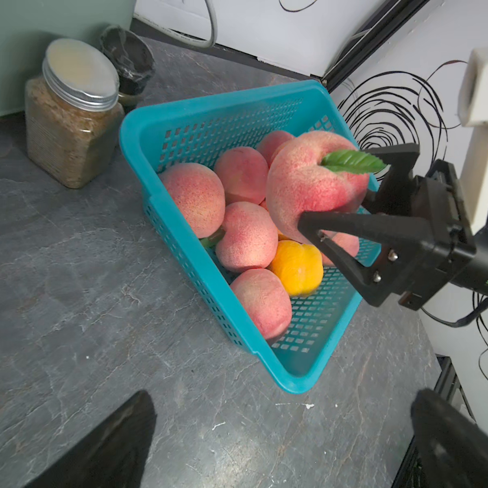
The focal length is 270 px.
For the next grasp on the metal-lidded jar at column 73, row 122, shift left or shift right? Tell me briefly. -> Left for the metal-lidded jar at column 73, row 122.
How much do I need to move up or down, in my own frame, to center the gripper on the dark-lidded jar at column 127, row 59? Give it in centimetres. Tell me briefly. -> Approximately 11.5 centimeters up.
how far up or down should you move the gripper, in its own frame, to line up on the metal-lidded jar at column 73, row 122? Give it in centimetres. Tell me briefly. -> Go 7.4 centimeters up.
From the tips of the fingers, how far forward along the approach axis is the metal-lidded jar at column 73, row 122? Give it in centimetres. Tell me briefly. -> 15.1 centimeters along the approach axis.
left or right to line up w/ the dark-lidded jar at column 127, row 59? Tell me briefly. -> The dark-lidded jar at column 127, row 59? left.
